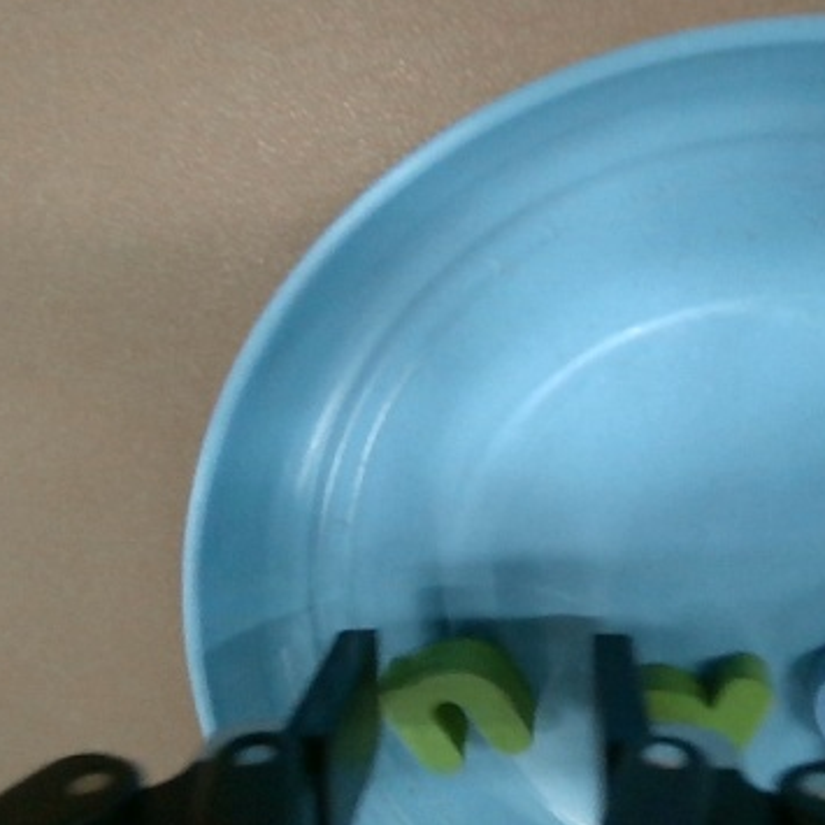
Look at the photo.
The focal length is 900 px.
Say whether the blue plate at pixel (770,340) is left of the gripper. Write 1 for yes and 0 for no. 0
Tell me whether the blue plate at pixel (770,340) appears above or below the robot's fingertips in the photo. above
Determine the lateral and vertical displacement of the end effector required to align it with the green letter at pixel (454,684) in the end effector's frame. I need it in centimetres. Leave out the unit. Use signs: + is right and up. [-0.4, +0.8]
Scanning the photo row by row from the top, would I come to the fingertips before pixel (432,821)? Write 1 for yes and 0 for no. 1
